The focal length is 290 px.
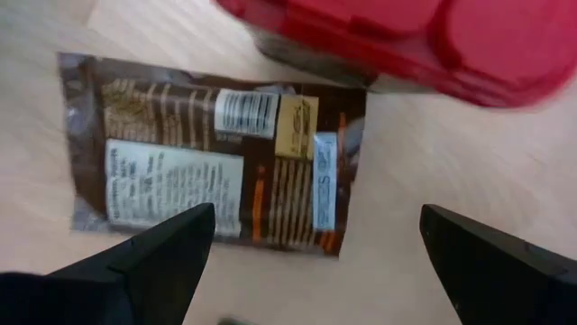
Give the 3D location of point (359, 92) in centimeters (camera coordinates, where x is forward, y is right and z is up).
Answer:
(11.9, 2.8, 2.9)

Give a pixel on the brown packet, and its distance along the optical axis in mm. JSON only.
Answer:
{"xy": [203, 149], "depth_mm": 125}

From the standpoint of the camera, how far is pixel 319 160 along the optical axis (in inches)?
4.88

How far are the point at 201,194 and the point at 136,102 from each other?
4.7cm

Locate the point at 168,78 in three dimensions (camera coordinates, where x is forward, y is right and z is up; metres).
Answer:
(0.123, -0.052, 0.036)

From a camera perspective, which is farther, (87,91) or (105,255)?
(87,91)

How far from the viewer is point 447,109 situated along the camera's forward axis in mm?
125

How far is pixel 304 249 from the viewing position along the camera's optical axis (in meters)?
0.137

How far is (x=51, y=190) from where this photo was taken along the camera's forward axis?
136 millimetres

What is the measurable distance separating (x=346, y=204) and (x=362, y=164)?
0.019 meters

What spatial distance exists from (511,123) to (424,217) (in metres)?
0.064

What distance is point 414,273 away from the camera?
0.145 meters

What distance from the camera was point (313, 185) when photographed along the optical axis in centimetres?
12.7

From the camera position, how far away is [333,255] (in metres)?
0.141

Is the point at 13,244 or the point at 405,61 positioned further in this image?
the point at 13,244

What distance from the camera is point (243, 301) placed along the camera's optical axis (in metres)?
0.151

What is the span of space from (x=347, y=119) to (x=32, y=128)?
5.45 inches

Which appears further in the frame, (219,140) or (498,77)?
(219,140)
